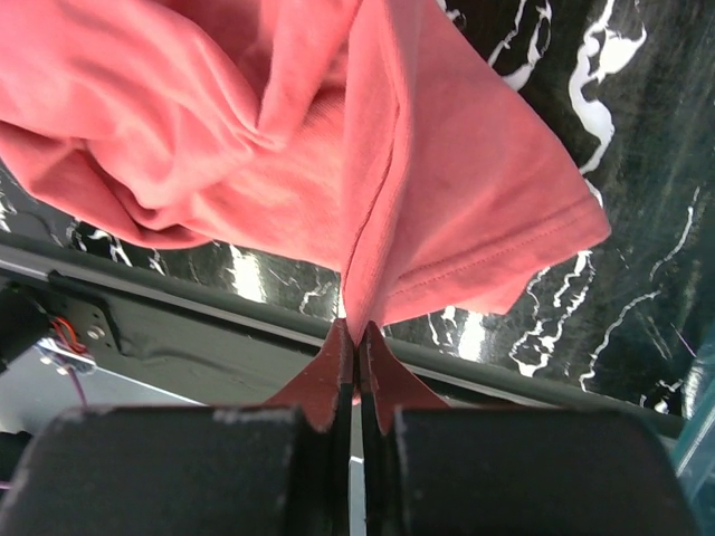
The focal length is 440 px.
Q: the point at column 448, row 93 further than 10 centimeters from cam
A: Yes.
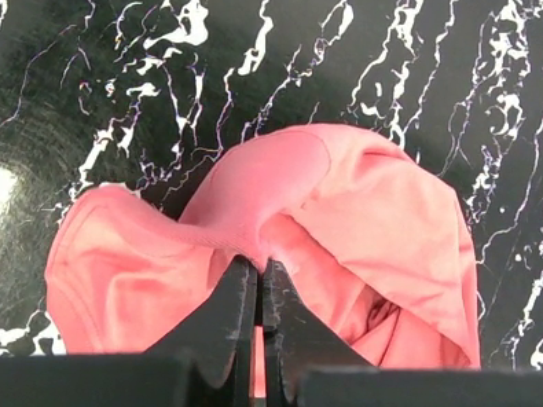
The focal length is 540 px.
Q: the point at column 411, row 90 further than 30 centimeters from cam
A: Yes.
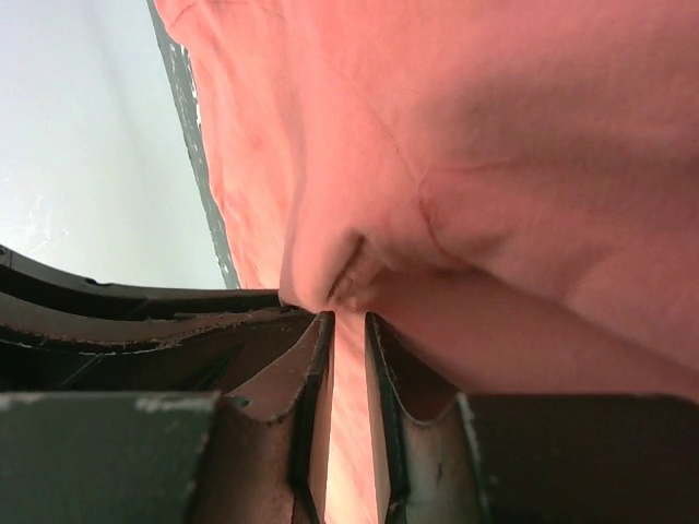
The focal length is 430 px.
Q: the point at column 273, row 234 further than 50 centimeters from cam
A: No.
